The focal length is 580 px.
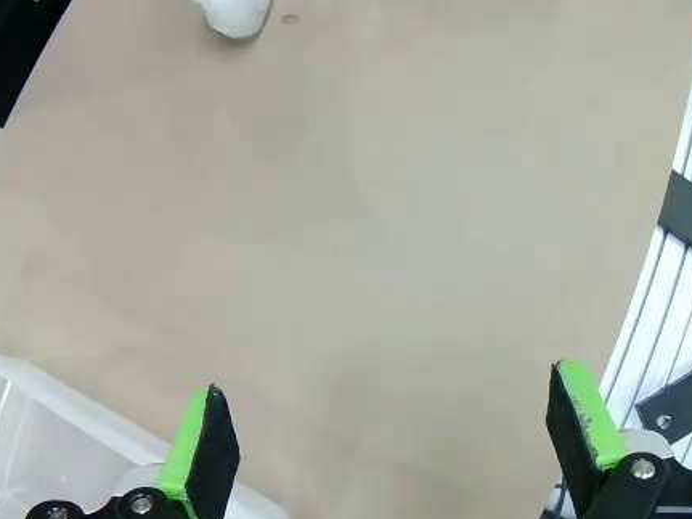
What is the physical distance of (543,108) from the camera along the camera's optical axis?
45.2 cm

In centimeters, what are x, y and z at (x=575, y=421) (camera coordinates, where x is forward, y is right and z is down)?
(11.3, 4.8, 3.5)

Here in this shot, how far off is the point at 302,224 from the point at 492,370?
189 mm

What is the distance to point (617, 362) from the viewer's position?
56.0cm

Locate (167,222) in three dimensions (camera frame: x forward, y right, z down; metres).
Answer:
(0.477, -0.151, -0.030)

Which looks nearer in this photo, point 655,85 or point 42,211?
point 655,85

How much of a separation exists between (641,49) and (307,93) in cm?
30.1

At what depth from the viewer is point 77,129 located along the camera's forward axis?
1.635ft

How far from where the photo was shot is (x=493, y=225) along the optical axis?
1.466 feet

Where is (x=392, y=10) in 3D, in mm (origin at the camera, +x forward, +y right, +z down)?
(476, 41, -217)

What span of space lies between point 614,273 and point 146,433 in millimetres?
402

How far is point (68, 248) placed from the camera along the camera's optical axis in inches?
19.10

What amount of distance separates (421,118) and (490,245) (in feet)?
0.386

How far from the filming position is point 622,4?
45.4 centimetres

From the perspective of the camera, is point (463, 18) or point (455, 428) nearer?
point (455, 428)

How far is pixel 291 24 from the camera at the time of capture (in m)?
0.486

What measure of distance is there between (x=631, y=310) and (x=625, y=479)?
0.539 m

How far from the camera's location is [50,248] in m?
0.487

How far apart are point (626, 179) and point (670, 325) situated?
216mm

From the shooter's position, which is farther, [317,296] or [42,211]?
[42,211]

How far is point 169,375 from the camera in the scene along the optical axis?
46.2 centimetres
